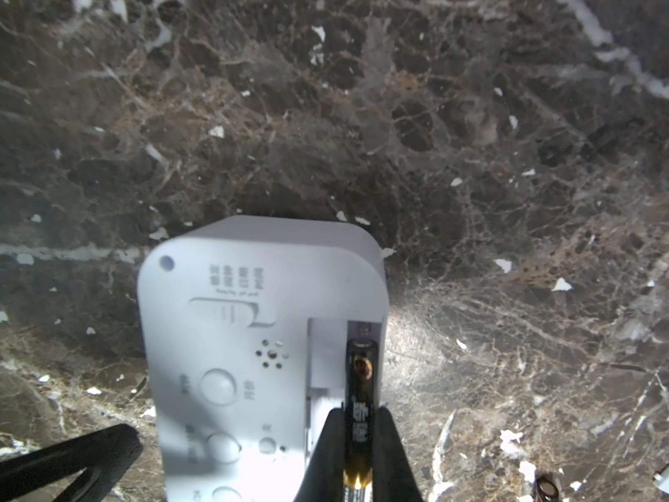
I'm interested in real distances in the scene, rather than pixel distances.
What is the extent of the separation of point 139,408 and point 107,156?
121mm

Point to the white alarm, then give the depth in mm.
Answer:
(241, 347), 88 mm

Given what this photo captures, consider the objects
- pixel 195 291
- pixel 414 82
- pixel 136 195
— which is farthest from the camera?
pixel 136 195

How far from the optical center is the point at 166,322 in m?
0.089

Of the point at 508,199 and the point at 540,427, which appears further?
the point at 540,427

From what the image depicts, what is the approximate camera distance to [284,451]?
9.6 centimetres

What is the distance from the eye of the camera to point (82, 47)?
0.120 metres

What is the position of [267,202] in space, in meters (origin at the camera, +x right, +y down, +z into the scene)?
(-0.028, -0.019, 0.125)

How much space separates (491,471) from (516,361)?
6.4 centimetres

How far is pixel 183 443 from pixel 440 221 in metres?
0.124

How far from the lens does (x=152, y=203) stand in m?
0.131

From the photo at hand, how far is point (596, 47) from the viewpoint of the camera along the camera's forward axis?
0.098 meters

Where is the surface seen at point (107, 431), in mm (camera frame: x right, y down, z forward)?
(-86, 64, 113)

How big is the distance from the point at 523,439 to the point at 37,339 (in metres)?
0.255

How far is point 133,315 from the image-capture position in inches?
5.72

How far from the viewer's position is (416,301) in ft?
0.418

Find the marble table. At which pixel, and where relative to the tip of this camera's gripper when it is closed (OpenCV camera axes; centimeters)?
(480, 152), offset (5.1, -9.0, 1.7)

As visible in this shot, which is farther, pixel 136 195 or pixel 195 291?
pixel 136 195

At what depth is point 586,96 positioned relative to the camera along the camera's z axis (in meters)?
0.101

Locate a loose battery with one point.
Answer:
(547,489)
